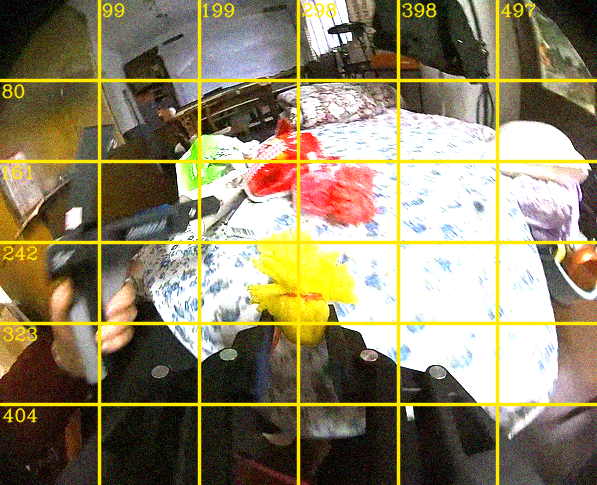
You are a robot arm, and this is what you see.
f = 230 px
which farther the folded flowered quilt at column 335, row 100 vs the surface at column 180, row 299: the folded flowered quilt at column 335, row 100
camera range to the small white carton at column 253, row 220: 22.7 cm
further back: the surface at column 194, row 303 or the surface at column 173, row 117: the surface at column 173, row 117
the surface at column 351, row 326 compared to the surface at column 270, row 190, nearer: the surface at column 351, row 326
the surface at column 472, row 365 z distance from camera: 9.6 cm
